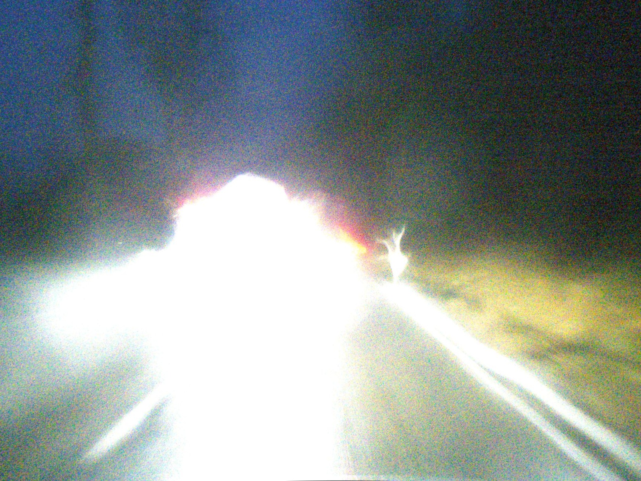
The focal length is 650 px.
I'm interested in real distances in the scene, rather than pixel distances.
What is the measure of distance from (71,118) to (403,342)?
17847mm

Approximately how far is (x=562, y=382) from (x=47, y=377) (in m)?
5.42

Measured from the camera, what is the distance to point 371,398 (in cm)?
641

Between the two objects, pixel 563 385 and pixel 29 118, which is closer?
pixel 563 385

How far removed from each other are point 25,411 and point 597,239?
1087cm

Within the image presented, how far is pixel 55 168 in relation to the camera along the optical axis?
23.8 m

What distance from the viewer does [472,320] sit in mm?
10047

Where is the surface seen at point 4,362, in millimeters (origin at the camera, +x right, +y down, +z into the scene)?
(-3794, 1389, 7871)

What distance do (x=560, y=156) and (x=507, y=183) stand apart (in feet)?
6.65

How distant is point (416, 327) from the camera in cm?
1144

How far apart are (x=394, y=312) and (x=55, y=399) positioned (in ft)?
26.4

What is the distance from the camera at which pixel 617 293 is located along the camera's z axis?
964 centimetres

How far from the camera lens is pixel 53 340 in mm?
9725

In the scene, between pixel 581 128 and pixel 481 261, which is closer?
pixel 481 261

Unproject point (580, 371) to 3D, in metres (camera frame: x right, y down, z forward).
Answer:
(2.66, 1.28, 6.55)

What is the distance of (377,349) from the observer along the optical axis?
8.83m

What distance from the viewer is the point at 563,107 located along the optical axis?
21.5 meters

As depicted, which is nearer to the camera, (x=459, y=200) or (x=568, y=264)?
(x=568, y=264)

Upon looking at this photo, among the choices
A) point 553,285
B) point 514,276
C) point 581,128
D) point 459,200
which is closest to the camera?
point 553,285

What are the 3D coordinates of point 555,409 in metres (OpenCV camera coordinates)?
(2.18, 1.49, 5.94)

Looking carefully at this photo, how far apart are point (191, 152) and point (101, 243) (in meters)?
19.7

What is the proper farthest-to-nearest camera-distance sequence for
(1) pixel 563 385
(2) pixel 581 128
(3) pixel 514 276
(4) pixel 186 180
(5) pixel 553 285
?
(4) pixel 186 180 > (2) pixel 581 128 > (3) pixel 514 276 > (5) pixel 553 285 > (1) pixel 563 385

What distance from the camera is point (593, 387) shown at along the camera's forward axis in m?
5.81
